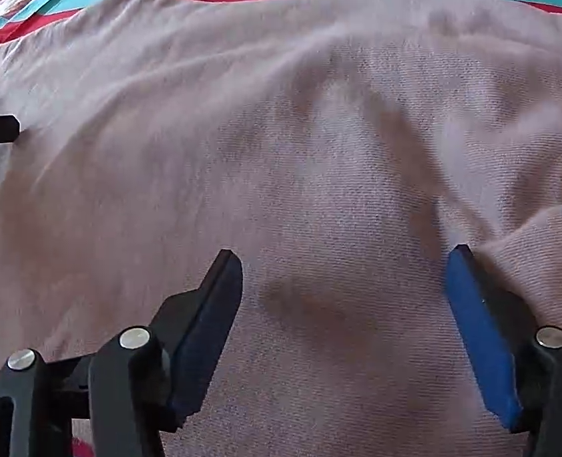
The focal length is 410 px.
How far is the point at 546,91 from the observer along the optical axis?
127mm

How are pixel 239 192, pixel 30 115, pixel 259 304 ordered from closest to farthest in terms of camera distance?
pixel 259 304, pixel 239 192, pixel 30 115

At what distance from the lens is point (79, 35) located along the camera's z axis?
11.66 inches

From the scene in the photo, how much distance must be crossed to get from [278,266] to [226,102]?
0.09 m

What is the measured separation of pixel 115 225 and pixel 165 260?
1.36 inches

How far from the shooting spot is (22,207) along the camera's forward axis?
19.4 cm

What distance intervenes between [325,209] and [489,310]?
0.07 metres

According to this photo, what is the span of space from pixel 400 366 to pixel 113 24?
31.4 cm

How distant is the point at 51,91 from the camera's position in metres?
0.27

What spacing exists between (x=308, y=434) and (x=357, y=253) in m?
0.06

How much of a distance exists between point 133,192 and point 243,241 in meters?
0.06

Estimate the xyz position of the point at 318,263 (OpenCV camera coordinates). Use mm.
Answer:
(12, 11, 135)

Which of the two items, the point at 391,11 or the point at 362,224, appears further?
the point at 391,11

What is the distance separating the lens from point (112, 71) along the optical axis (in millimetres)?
251

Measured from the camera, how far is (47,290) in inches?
6.43

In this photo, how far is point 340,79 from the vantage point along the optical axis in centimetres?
16.3

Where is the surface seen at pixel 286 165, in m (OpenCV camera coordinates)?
(0.002, -0.024, 0.158)

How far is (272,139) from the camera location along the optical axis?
0.538 ft

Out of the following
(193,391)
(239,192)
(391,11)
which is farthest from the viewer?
(391,11)

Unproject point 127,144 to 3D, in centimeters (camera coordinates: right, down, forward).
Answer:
(-7.7, -3.8, 19.2)

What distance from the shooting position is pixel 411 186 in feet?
0.43

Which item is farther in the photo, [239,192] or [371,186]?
[239,192]

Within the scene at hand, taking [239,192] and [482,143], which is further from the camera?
[239,192]
